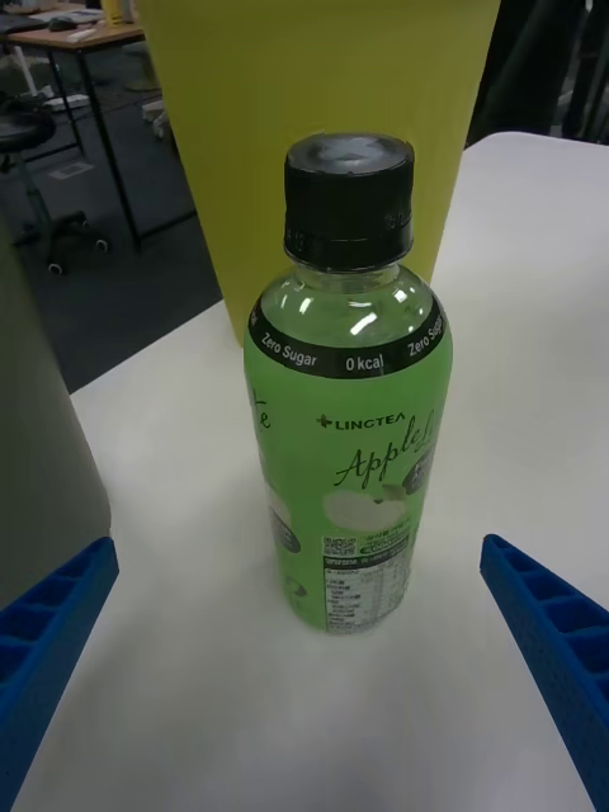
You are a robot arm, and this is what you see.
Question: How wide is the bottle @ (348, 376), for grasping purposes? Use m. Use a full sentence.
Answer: To fit around the bottle @ (348, 376), the fingers should spread 0.056 m.

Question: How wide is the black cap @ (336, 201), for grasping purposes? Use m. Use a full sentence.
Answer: To fit around the black cap @ (336, 201), the fingers should spread 0.029 m.

